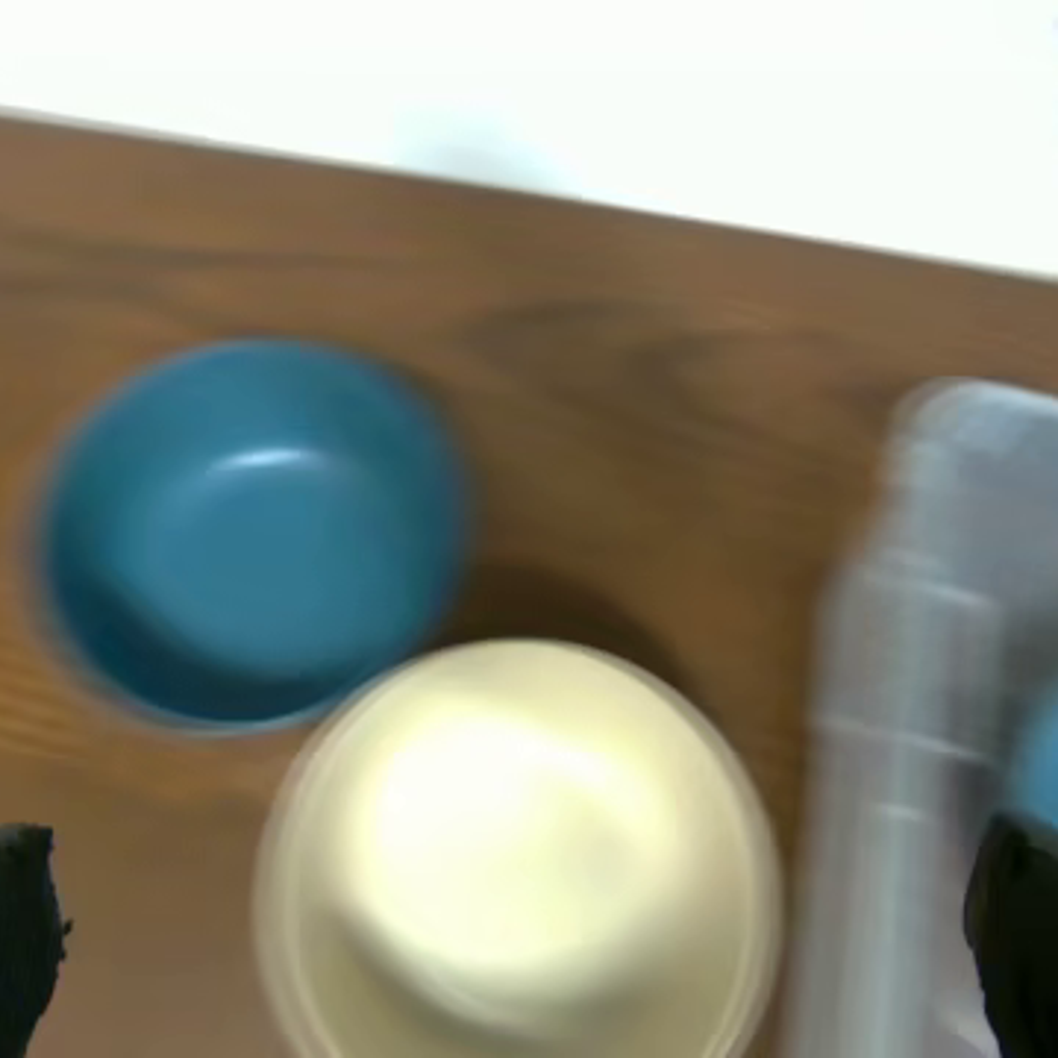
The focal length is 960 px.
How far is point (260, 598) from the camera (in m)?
0.43
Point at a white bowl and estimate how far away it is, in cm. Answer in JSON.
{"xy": [518, 906], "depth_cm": 38.0}
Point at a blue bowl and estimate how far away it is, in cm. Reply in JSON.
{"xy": [257, 504], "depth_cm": 44.8}
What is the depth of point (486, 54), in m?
0.45
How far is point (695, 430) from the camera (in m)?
0.48
